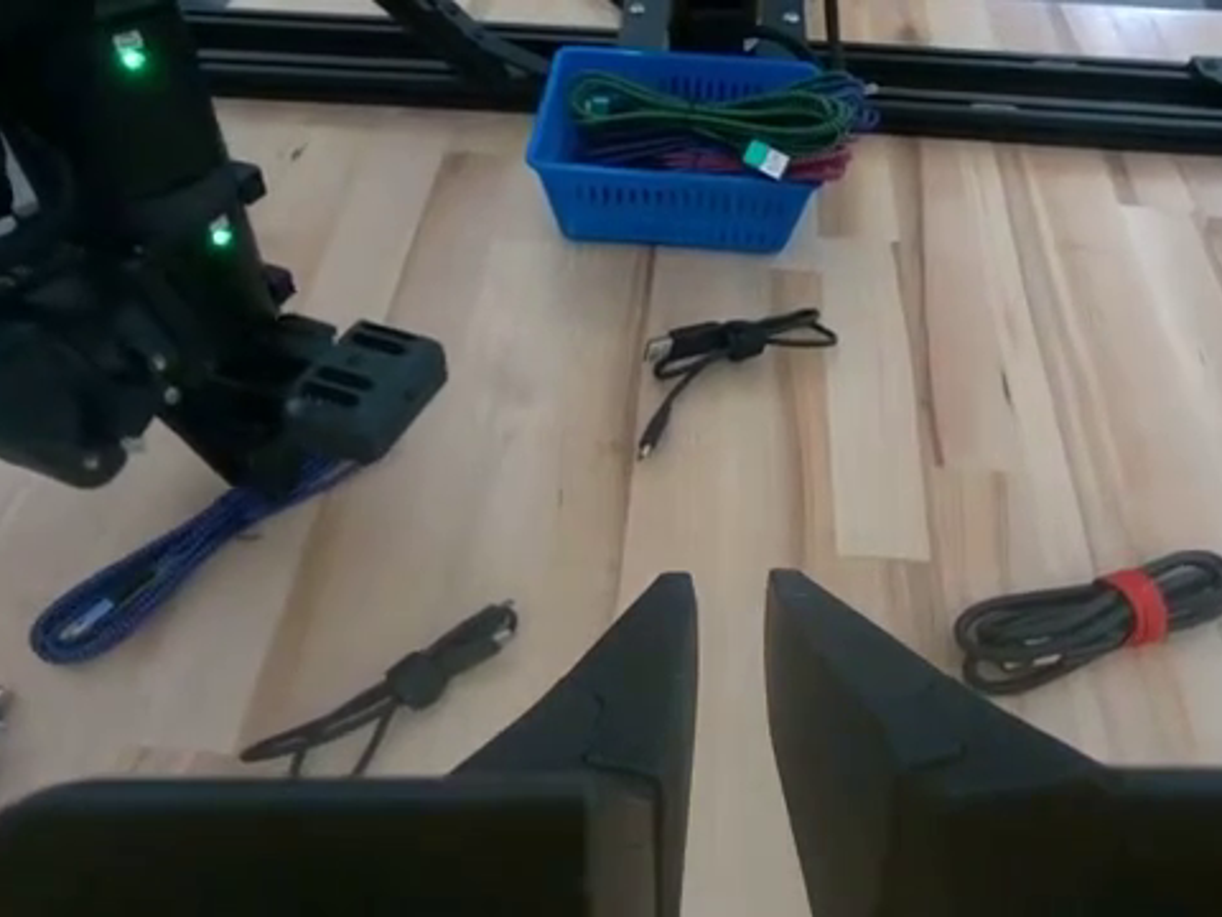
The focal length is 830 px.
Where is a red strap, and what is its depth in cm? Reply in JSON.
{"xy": [1131, 582], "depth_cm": 33.0}
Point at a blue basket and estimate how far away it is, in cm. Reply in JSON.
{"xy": [622, 205], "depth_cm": 43.9}
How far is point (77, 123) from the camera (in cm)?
22.6
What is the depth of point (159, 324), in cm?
25.9
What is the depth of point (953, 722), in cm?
6.6
